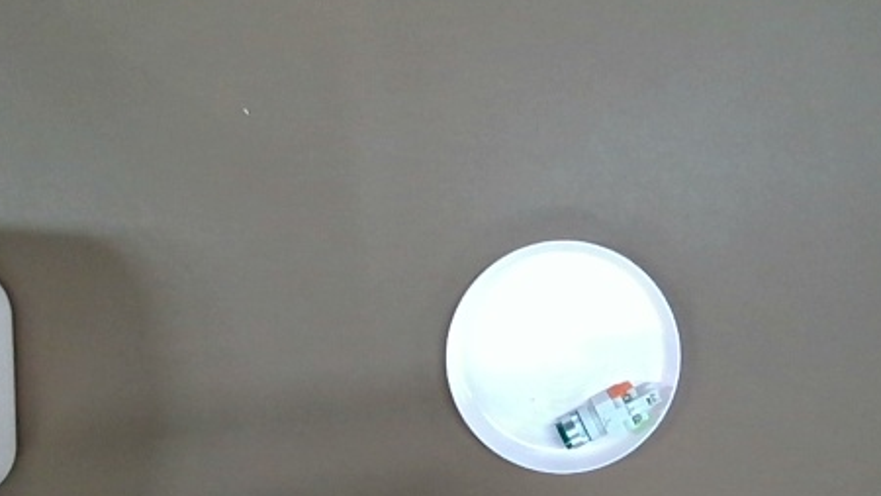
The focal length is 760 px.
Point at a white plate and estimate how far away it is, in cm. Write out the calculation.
Position in the image: (564, 320)
Edge pixels: (447, 357), (680, 357)
Size in the image = 680 - 447 = 233 px
True size ≈ 18.5 cm
Depth = focal length × true size / size in the image = 760 × 18.5 / 233 = 60.3 cm
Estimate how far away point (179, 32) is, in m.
0.594
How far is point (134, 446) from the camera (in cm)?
63.3
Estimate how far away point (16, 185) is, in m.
0.610
